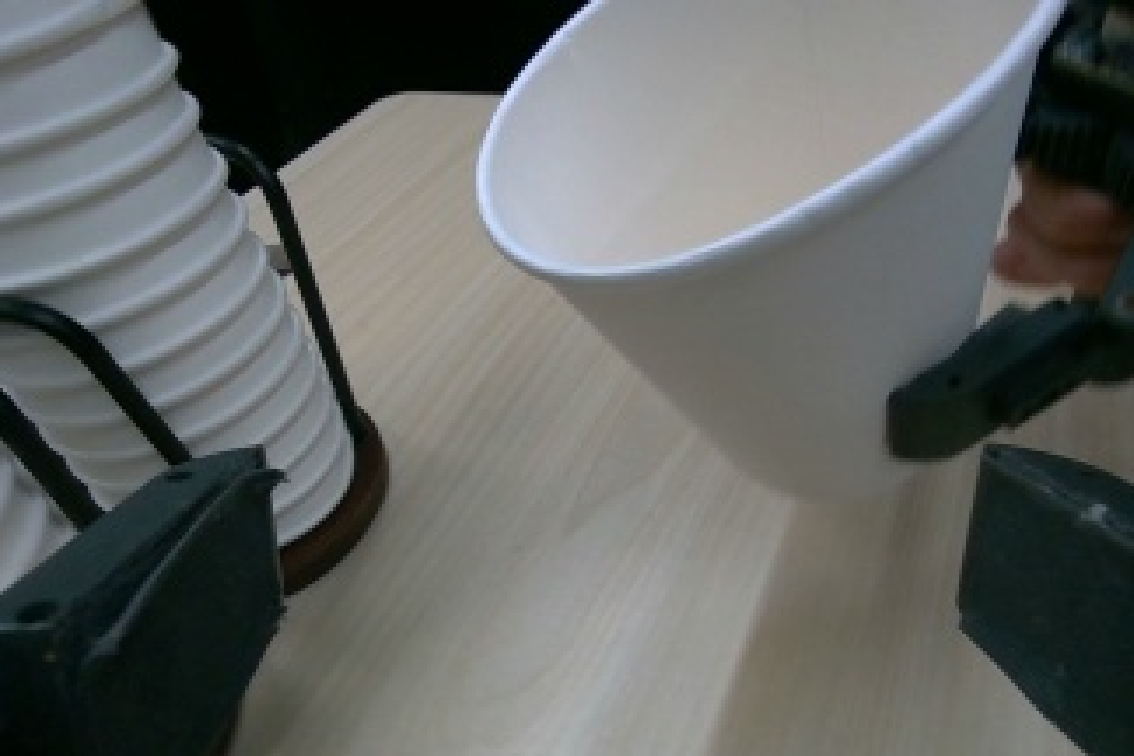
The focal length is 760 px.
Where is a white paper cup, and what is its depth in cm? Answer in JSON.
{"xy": [747, 148], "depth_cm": 18.8}
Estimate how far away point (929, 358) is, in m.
0.15
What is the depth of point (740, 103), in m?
0.18
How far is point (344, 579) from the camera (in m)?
0.26
